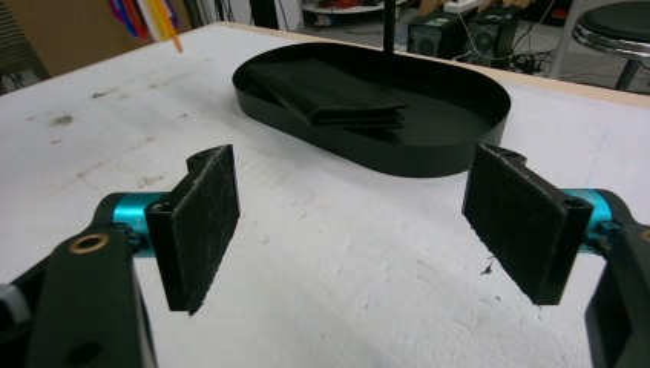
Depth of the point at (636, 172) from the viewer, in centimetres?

I'd say 24.1 centimetres.

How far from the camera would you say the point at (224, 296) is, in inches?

The depth is 7.7 inches.

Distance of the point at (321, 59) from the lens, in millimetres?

Close to 429 millimetres.

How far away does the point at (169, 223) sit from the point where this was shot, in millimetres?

Close to 72 millimetres.

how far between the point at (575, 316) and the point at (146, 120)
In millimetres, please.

Estimated: 414 millimetres.

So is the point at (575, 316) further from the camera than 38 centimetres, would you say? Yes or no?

No.

